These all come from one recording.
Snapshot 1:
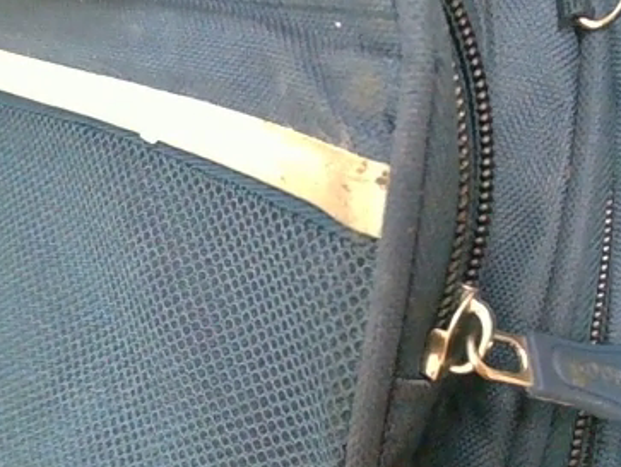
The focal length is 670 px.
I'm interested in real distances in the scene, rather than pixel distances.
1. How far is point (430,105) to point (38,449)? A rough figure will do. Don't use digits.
One hundred six millimetres
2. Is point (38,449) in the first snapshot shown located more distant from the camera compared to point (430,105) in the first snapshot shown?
Yes
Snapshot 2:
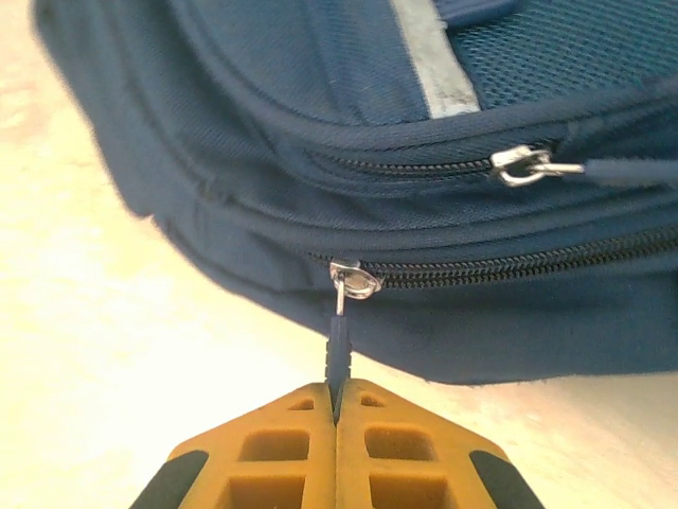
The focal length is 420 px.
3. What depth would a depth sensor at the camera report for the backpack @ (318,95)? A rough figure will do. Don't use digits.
One hundred six millimetres
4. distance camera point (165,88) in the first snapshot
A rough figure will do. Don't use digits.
One hundred twenty-three millimetres
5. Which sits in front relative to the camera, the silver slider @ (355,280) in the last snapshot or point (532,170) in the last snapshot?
Point (532,170) in the last snapshot
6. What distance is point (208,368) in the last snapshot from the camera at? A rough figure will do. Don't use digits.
Two hundred five millimetres
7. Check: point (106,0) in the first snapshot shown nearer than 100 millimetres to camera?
No
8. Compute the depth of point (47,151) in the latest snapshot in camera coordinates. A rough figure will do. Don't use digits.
Two hundred forty-seven millimetres
